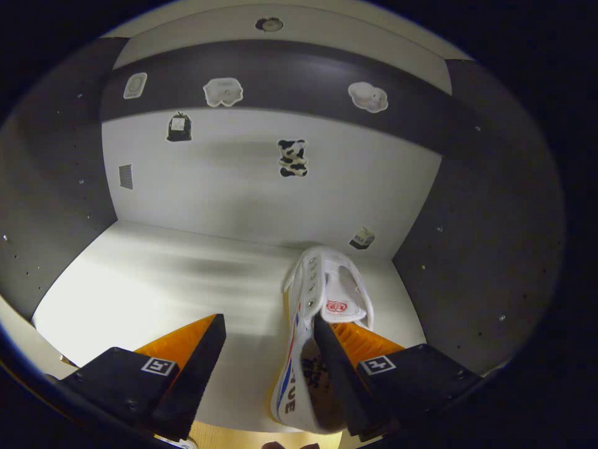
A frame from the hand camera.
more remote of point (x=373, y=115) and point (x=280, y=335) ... Point (x=373, y=115)
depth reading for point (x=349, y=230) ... 29.3cm
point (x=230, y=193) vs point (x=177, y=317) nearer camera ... Point (x=177, y=317)
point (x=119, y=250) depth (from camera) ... 20.5cm
